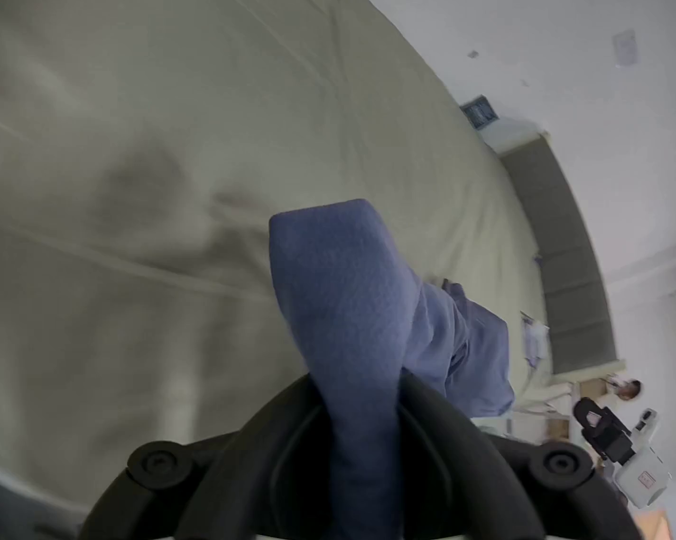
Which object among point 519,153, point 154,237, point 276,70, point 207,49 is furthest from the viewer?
point 519,153

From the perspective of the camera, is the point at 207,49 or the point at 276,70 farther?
the point at 276,70

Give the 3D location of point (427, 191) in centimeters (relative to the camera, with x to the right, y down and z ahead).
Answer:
(14.6, -12.8, 40.9)

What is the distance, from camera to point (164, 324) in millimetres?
140

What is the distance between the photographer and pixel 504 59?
0.727m

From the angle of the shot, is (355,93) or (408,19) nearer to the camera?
(355,93)

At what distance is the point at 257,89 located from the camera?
0.222 meters

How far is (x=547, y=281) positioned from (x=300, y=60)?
117.3 centimetres

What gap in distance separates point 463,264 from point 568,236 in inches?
35.50

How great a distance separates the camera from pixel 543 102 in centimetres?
84.9

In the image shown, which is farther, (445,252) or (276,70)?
(445,252)

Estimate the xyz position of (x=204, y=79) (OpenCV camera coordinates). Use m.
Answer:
(-0.126, -0.166, 0.182)

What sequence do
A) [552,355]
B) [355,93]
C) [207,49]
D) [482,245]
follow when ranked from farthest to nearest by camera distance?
[552,355] > [482,245] > [355,93] > [207,49]

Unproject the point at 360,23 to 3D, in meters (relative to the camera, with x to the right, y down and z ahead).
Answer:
(0.044, -0.635, 0.495)

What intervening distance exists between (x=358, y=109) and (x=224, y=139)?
225 mm

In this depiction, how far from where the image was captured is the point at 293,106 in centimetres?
25.0

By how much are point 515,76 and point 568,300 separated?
99.1 cm

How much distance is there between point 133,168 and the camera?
0.139 m

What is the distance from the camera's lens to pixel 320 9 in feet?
1.202

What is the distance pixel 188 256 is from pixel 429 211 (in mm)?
344

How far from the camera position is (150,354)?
0.427 ft

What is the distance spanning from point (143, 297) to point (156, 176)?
0.081m

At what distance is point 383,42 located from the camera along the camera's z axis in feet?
1.785
